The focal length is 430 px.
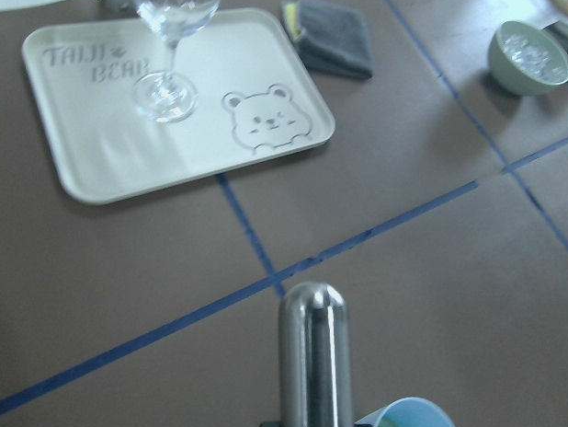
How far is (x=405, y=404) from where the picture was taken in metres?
0.351

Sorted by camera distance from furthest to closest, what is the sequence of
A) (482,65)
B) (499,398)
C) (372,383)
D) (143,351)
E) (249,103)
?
(482,65), (249,103), (499,398), (372,383), (143,351)

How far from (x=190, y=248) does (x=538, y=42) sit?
65.6cm

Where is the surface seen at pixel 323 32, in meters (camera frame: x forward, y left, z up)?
(0.600, -0.056, 0.253)

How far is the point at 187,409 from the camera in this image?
0.353 metres

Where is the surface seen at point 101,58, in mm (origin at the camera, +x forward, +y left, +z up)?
(491, 208, 177)

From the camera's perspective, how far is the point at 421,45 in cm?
68.3

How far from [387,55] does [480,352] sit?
435 mm

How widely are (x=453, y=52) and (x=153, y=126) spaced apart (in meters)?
0.506

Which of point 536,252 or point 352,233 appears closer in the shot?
point 352,233

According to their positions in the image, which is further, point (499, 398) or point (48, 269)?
point (499, 398)

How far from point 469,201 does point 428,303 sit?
168 millimetres

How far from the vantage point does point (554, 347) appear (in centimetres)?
48.9

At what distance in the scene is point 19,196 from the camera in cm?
39.4

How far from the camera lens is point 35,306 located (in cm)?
35.6

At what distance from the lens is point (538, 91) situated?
653mm

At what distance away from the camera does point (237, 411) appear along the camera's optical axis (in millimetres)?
363

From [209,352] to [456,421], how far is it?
251mm

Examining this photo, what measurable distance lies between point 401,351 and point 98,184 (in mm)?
344

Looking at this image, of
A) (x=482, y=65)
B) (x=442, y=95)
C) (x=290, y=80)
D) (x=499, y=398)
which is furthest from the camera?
(x=482, y=65)

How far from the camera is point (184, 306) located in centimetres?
39.1

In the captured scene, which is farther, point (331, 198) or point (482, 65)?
point (482, 65)

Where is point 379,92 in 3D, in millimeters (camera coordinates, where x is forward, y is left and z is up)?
(605, -134, 171)
